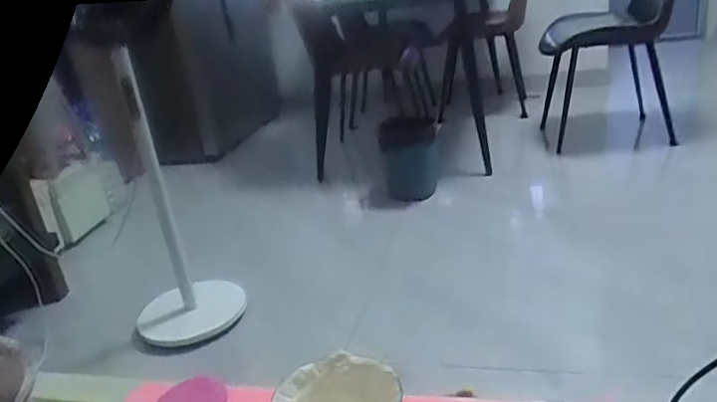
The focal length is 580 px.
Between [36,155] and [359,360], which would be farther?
[36,155]

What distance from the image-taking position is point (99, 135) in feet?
7.20

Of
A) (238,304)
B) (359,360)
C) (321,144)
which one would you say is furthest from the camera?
(321,144)

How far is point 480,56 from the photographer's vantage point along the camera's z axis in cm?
247.1

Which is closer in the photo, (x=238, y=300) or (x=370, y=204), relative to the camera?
(x=238, y=300)

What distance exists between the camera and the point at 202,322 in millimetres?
1469

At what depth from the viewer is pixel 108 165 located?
2.20 metres

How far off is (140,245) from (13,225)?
60.4cm

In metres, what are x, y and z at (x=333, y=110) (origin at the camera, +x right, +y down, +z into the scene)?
(-0.102, -0.362, 2.308)

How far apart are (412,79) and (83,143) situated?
1507 millimetres

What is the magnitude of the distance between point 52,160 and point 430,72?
1.69m

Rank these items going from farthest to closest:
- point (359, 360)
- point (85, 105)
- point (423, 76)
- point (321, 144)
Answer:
point (423, 76) → point (321, 144) → point (85, 105) → point (359, 360)

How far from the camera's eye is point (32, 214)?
5.202ft

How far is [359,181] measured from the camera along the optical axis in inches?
104.79

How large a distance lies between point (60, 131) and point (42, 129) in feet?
0.22

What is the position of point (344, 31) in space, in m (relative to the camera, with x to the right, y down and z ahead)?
(-0.059, -0.699, 2.367)

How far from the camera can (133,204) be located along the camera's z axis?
2025mm

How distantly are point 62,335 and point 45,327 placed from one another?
0.186 feet

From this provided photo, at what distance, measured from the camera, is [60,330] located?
1.62 meters

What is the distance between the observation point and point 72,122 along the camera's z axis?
6.774 ft

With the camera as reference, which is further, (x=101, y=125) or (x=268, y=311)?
(x=101, y=125)

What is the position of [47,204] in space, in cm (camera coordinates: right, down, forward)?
(-107.7, 1.2, 199.1)

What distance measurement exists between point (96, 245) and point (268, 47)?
1.01m
